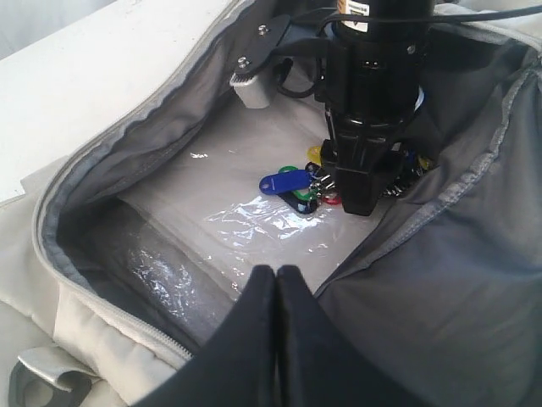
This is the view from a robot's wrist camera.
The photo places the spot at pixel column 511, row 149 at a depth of 285 mm.
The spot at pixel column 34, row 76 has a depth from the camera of 558 mm.
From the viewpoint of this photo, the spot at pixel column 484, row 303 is 256 mm away.
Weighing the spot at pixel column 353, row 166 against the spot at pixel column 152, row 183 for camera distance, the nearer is the spot at pixel column 353, row 166.
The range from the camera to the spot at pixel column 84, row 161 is 286 mm.
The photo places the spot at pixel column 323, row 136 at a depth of 401 mm.
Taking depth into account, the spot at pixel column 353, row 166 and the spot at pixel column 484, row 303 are 116 mm apart.
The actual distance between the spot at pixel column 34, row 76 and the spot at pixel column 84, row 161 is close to 353 mm.
